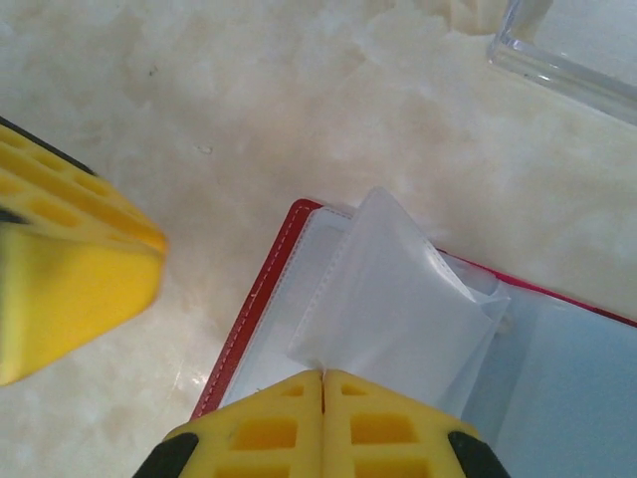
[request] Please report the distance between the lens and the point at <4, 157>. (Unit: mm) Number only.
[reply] 98
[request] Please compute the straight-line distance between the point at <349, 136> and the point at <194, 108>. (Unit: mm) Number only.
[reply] 75
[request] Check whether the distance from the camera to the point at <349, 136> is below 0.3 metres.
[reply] Yes
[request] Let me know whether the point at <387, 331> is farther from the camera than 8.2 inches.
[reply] No
